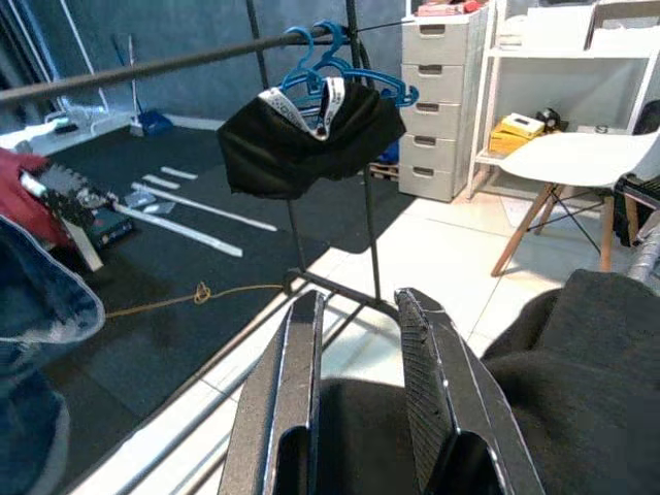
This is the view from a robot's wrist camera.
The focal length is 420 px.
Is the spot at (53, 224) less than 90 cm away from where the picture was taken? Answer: No.
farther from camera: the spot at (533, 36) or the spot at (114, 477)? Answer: The spot at (533, 36).
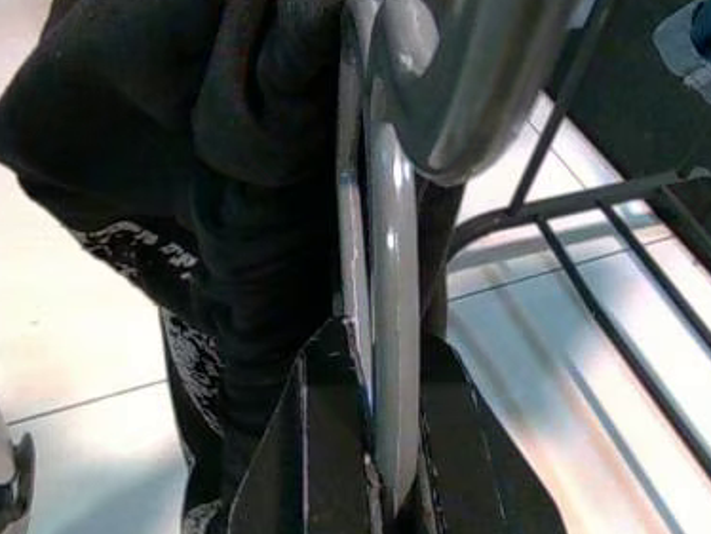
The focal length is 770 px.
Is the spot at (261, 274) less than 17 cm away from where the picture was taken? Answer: Yes.
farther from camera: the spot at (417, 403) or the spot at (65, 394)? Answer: The spot at (65, 394).
